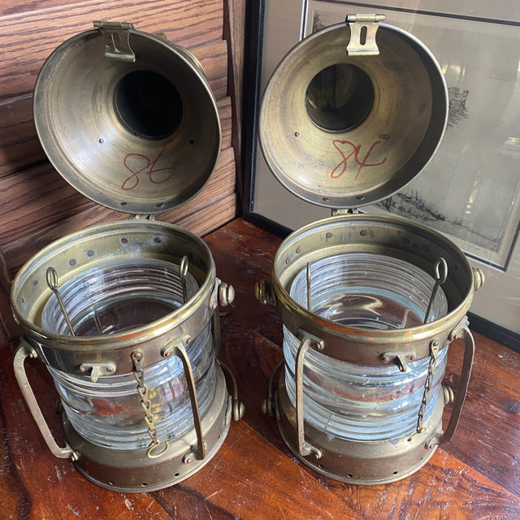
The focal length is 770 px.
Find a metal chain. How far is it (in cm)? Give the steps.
Location: (146, 405)
Endpoints: (135, 350), (157, 457)
Span in the image = sqrt((157 - 135)^2 + (457 - 350)^2) = 109 px
Actual span: about 9.4 cm
Depth = focal length * actual span / span in the image = 770 * 9.4 / 109 = 66.4 cm
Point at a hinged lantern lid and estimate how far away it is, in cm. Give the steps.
Location: (127, 119)
Endpoints: (58, 46), (197, 192)
Span in the image = sqrt((197 - 58)^2 + (192 - 46)^2) = 202 px
Actual span: about 20.7 cm
Depth = focal length * actual span / span in the image = 770 * 20.7 / 202 = 78.9 cm
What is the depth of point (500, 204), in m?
0.816
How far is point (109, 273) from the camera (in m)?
0.799
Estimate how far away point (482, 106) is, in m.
0.797
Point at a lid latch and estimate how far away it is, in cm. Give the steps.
Location: (117, 40)
Endpoints: (105, 21), (127, 61)
Span in the image = sqrt((127 - 105)^2 + (61 - 21)^2) = 46 px
Actual span: about 4.2 cm
Depth = focal length * actual span / span in the image = 770 * 4.2 / 46 = 70.3 cm
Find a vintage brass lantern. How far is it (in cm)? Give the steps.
Location: (363, 262)
Endpoints: (350, 18), (373, 483)
Span in the image = sqrt((373 - 350)^2 + (483 - 18)^2) = 466 px
Actual span: about 46.0 cm
Depth = focal length * actual span / span in the image = 770 * 46.0 / 466 = 76.0 cm
